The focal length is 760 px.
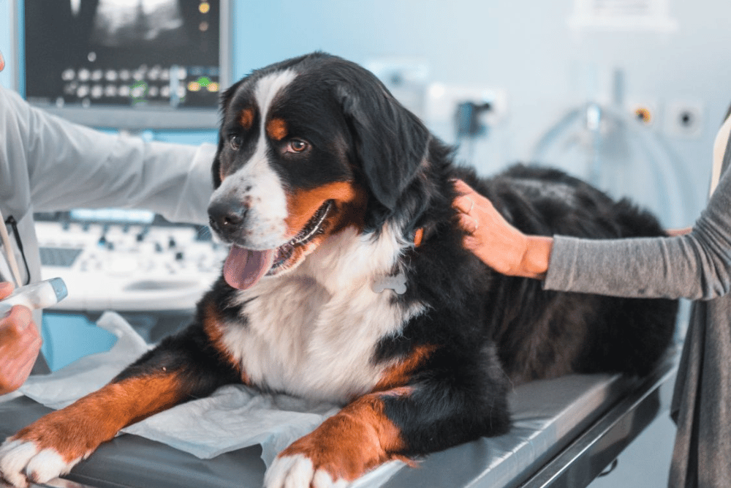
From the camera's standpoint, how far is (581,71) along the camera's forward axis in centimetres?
300

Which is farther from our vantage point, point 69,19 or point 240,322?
point 69,19

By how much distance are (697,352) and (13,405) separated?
4.08 ft

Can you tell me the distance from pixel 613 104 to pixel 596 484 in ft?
5.44

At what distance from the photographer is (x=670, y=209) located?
2920mm

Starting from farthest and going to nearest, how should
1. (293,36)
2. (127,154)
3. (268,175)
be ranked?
(293,36) → (127,154) → (268,175)

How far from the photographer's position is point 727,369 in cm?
140

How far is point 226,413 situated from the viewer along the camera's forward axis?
1.21 metres

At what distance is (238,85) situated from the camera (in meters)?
1.31

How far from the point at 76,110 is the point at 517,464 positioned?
6.17ft

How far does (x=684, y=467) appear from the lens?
1490 millimetres

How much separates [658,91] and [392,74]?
3.49 ft

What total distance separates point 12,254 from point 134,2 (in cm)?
126

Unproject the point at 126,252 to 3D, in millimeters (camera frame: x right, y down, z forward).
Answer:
(-737, 27, 2350)

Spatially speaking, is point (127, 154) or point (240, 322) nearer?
point (240, 322)

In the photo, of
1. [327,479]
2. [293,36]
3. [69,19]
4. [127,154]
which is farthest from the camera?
[293,36]

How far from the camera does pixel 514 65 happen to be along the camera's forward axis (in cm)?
308

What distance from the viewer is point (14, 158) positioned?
1607 millimetres

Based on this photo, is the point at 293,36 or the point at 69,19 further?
the point at 293,36

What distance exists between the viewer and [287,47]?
336 centimetres

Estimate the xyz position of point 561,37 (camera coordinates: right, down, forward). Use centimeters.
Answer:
(77, -81, 300)

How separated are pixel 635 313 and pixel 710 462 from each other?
1.26 ft

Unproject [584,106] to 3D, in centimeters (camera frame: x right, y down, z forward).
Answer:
(86, -54, 298)
